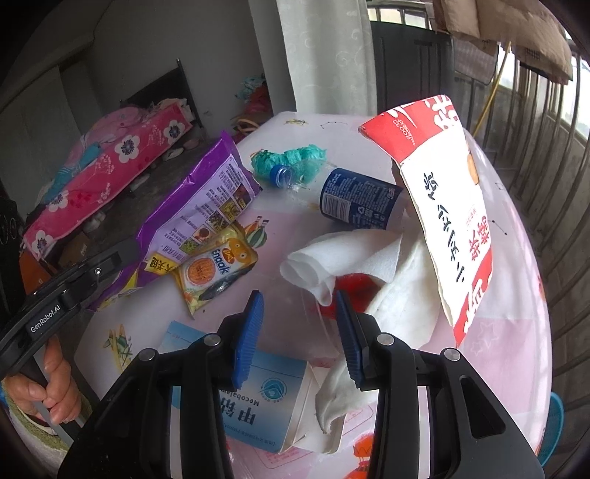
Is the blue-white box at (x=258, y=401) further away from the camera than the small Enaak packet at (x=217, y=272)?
no

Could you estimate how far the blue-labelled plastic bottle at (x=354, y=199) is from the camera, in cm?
22.1 centimeters

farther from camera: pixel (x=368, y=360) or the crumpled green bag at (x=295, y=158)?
the crumpled green bag at (x=295, y=158)

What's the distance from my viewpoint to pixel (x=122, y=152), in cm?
153.5 centimeters

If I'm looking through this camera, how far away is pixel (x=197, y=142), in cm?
222.5 centimeters

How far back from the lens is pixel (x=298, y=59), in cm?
59.2 centimeters

